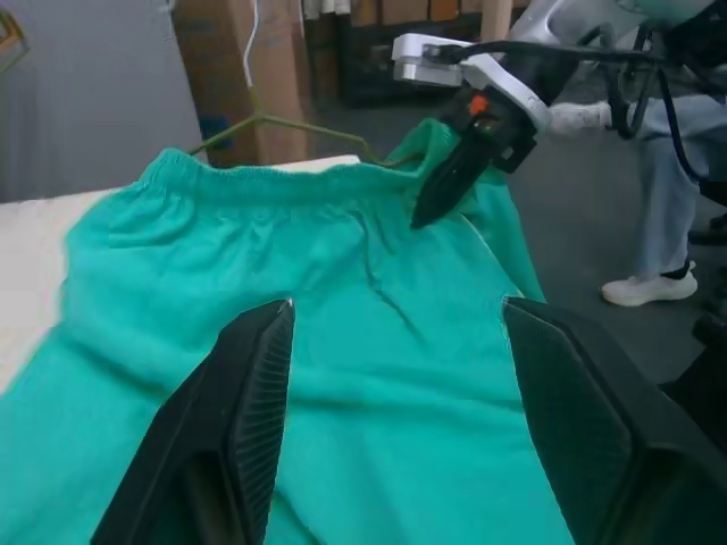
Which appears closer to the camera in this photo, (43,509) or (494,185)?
(43,509)

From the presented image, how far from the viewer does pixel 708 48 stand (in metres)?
0.286

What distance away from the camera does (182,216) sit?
0.323 meters

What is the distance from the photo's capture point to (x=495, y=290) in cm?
31.8

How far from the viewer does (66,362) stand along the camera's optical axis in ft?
0.904

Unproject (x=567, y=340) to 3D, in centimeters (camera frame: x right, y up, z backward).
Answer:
(3.5, -1.1, -7.6)

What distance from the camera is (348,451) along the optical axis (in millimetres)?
229

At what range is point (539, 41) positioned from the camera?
11.33 inches

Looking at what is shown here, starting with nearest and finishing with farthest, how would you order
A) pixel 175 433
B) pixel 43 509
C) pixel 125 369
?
pixel 175 433 < pixel 43 509 < pixel 125 369

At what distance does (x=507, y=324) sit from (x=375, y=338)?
182mm

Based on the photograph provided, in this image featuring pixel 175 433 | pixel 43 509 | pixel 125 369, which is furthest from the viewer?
pixel 125 369

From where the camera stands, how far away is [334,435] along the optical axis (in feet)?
0.774

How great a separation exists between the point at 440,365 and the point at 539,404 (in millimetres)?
184

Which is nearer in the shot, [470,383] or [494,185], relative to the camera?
[470,383]

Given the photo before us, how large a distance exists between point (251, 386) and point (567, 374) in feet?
0.168

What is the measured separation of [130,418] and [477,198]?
0.267 meters

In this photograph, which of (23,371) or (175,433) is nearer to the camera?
(175,433)

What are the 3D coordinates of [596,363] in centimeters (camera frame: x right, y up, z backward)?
(3.6, -1.4, -6.9)

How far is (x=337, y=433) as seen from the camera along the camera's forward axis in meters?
0.237

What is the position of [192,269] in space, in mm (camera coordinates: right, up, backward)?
(-115, 3, -303)

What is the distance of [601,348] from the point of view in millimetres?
74

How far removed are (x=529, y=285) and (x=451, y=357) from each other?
9.1cm

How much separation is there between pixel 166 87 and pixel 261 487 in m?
0.926
